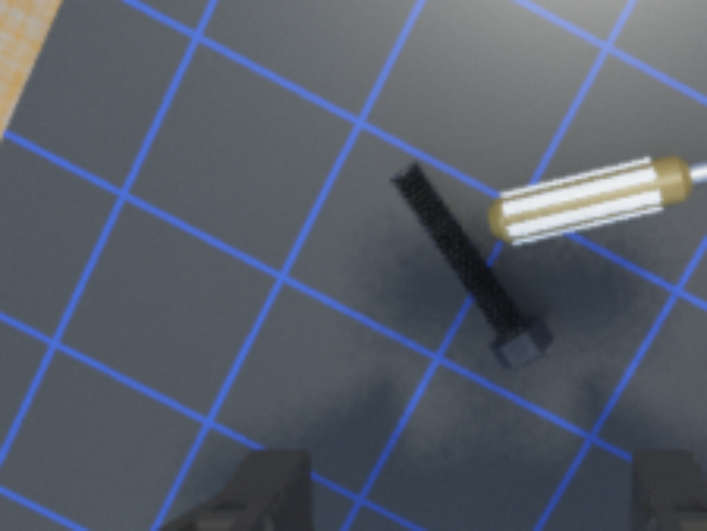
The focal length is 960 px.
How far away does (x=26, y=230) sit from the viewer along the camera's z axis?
311mm

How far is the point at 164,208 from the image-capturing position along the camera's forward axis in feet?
0.984

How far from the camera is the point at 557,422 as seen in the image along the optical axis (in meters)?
0.292

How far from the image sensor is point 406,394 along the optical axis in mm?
300

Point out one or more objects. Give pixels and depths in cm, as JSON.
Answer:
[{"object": "screwdriver", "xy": [661, 183], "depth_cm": 25.4}, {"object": "bolt", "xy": [476, 274], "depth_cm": 27.5}]

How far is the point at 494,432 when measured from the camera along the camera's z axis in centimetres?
29.7

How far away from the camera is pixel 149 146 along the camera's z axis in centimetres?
29.6
